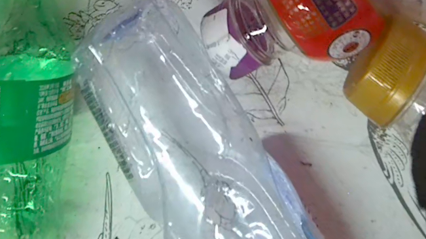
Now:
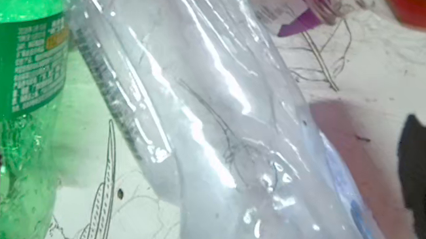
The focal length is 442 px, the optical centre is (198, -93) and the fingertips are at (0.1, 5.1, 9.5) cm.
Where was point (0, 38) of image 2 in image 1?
[26, 93]
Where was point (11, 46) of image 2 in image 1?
[34, 99]
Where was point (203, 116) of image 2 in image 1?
[182, 157]
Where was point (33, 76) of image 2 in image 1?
[49, 124]
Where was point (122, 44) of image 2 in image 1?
[118, 88]
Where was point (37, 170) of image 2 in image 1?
[47, 228]
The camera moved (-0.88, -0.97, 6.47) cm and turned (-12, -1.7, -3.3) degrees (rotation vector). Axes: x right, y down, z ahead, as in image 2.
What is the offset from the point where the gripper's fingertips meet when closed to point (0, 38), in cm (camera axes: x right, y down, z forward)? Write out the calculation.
In image 1: (26, 93)
Lens distortion: small, but non-square pixels can throw off triangulation
Depth ≈ 14.2 cm
Right of the camera ≈ -6.4 cm
Down from the camera ≈ 3.9 cm
From the fingertips = (right, down, depth) - fingertips = (-6.4, 3.9, 14.2) - (0.1, 5.1, 9.5) = (-6.5, -1.2, 4.7) cm
Would the fingertips close on that exact spot? no
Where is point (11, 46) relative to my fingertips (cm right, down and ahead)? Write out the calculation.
In image 1: (34, 99)
Lens distortion: small, but non-square pixels can throw off triangulation
Depth ≈ 14.4 cm
Right of the camera ≈ -6.1 cm
Down from the camera ≈ 4.2 cm
From the fingertips = (right, down, depth) - fingertips = (-6.1, 4.2, 14.4) - (0.1, 5.1, 9.5) = (-6.2, -0.9, 4.9) cm
Would the fingertips close on that exact spot? no
